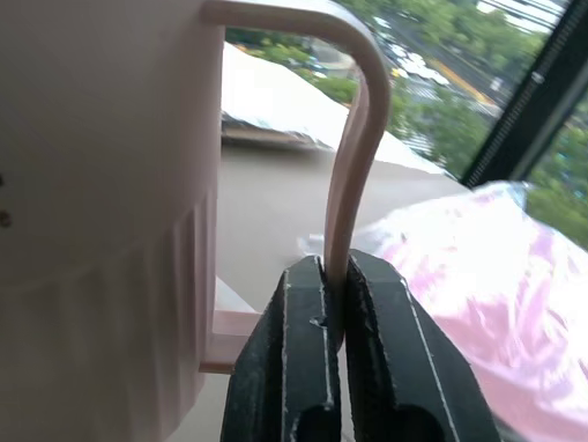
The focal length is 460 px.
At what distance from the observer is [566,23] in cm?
70.3

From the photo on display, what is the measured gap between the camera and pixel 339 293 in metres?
0.089

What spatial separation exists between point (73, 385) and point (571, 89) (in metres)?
0.837

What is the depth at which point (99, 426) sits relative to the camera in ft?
0.311

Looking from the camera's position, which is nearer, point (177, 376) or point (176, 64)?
point (176, 64)

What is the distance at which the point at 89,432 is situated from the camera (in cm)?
9.4

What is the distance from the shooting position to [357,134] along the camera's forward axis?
0.257 feet

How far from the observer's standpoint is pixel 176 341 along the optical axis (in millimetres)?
100

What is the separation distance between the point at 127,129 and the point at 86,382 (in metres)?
0.051

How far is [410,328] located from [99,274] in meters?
0.052

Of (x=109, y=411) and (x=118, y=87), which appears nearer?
(x=118, y=87)

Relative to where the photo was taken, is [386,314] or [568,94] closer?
[386,314]

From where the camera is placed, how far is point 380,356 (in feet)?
0.214

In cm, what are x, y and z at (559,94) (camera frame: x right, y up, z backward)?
(43.0, 20.5, -73.7)

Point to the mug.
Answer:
[60,171]

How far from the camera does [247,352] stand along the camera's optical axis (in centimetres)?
6.9

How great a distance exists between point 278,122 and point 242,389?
14.48 inches

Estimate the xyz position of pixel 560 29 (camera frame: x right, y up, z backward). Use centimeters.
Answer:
(41.9, 30.1, -71.3)
